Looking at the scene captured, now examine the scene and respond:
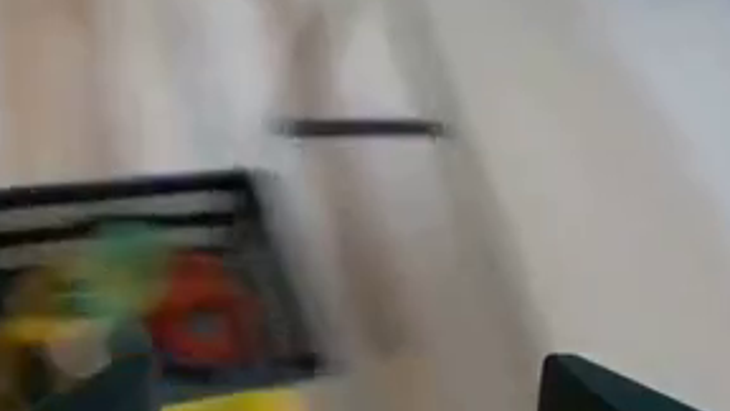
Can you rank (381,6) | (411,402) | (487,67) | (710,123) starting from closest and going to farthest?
(487,67), (710,123), (411,402), (381,6)

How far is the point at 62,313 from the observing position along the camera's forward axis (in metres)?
0.347

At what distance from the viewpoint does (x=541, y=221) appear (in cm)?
31.2

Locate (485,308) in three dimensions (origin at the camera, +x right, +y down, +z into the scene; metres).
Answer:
(0.066, 0.058, 0.470)

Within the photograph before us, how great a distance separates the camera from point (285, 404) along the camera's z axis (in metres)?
0.330

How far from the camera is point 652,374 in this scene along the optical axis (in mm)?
289

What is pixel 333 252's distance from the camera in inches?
17.89

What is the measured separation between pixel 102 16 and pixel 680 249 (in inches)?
13.81

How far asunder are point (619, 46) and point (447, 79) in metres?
0.101

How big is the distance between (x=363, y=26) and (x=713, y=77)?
0.790 ft

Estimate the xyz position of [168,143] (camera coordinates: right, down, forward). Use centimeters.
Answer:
(-11.1, -3.5, 45.6)

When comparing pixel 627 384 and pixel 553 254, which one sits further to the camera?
pixel 553 254

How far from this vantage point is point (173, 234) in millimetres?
400

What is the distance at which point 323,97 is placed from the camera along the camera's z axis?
517mm

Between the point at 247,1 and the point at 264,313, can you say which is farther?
the point at 247,1

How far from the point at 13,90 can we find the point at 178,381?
0.631 ft

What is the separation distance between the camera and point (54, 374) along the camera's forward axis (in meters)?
0.337

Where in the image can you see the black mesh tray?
(128, 282)
